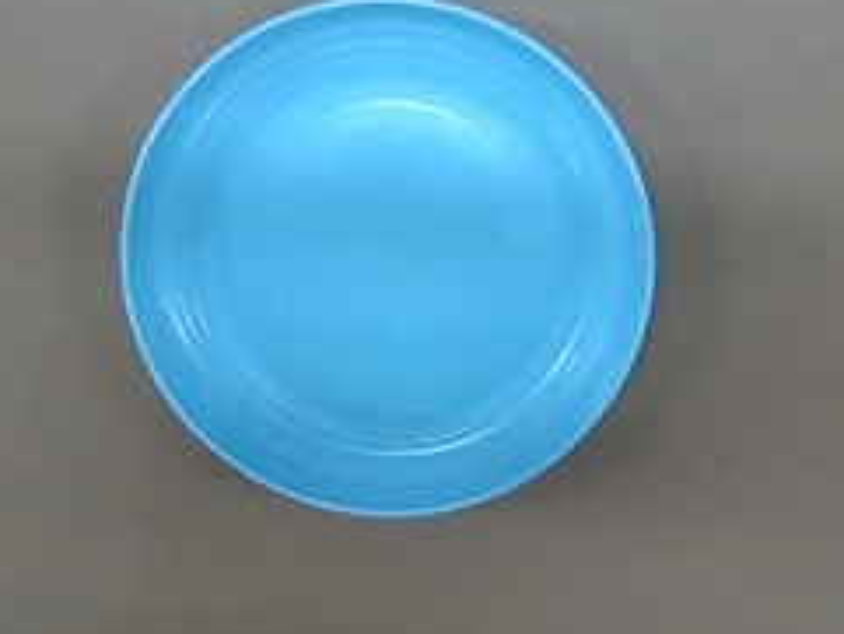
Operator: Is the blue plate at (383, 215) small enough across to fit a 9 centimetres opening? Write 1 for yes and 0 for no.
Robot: 0
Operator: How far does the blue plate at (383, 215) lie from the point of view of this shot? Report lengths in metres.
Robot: approximately 0.518 metres
